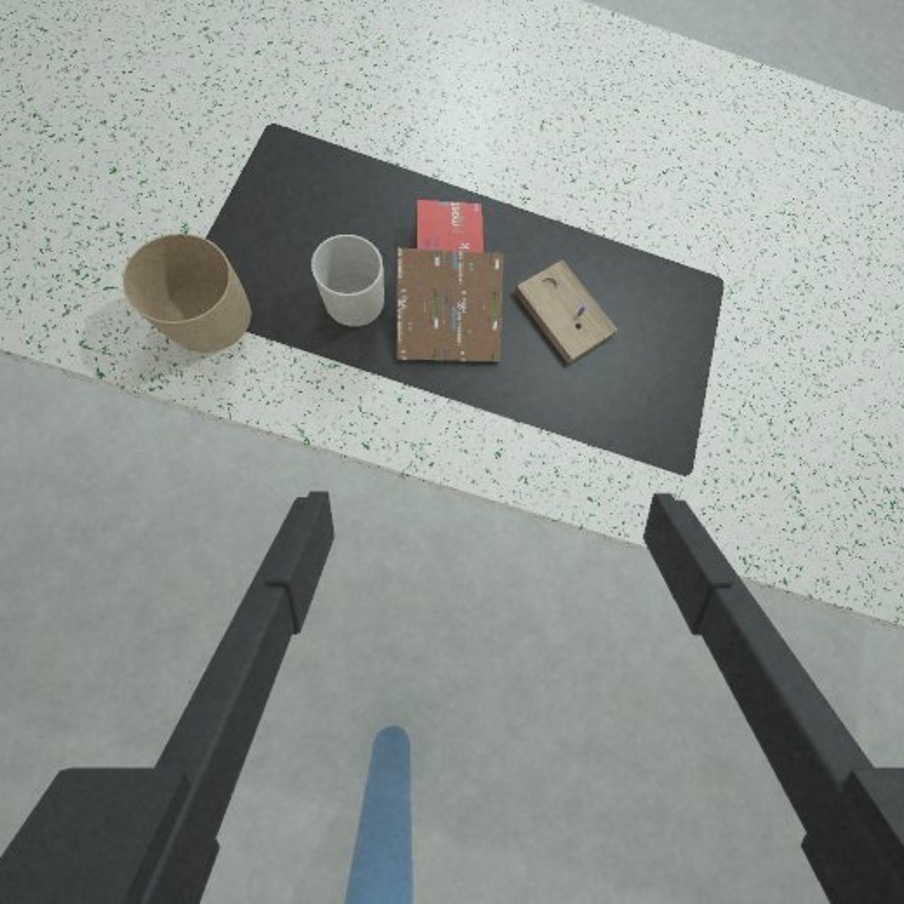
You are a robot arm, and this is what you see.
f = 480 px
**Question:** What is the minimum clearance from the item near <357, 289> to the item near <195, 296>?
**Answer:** ~6.7 centimetres

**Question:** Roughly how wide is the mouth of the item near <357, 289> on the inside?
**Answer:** ~5.8 centimetres

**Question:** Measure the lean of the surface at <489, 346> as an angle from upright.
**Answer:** ~68°

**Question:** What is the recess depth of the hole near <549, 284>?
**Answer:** ~0.4 centimetres

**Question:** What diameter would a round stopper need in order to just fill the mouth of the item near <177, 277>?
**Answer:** ~8.2 centimetres

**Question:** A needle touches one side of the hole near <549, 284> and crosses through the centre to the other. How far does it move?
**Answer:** ~1.6 centimetres

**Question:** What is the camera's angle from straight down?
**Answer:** ~13°

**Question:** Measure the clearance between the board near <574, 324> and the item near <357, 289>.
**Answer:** ~13.7 centimetres

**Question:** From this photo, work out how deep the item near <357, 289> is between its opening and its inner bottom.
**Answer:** ~5.7 centimetres

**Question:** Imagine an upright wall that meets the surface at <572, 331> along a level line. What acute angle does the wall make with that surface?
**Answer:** ~87°

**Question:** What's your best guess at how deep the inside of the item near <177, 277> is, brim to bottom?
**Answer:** ~6.2 centimetres

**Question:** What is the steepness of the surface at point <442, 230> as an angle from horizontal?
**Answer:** ~0°

